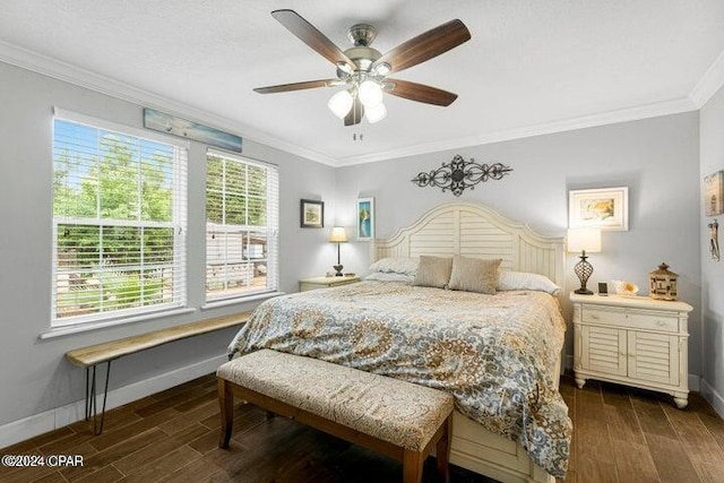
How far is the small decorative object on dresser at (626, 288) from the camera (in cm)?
310.4
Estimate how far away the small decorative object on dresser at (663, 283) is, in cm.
287.3
